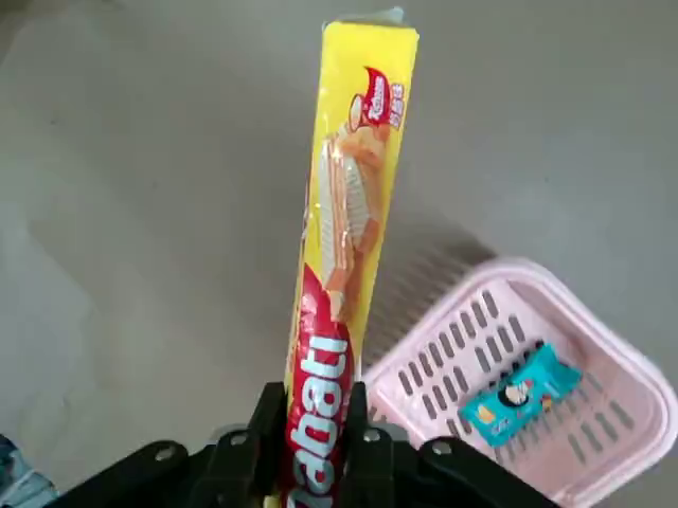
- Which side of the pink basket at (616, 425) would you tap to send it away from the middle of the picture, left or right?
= left
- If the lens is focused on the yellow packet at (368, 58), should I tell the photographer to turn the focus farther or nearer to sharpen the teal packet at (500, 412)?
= farther
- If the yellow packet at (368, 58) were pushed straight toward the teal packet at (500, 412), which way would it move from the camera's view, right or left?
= right
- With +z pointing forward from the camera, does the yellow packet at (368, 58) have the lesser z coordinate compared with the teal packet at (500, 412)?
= yes
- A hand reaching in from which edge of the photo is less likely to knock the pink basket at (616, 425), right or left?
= left
